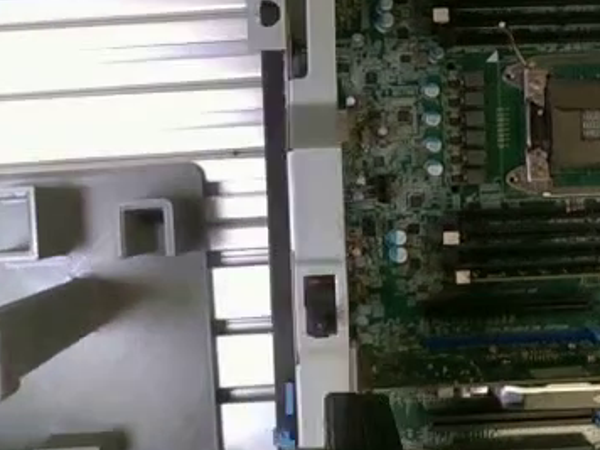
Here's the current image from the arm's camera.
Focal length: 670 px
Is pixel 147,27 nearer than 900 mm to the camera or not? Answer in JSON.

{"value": true}

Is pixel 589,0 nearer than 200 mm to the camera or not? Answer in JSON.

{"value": false}

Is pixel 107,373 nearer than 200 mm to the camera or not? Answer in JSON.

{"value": false}

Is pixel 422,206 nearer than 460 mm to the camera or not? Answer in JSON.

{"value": true}

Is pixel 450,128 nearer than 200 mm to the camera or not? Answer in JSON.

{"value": false}

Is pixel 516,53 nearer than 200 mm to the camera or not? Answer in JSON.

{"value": false}

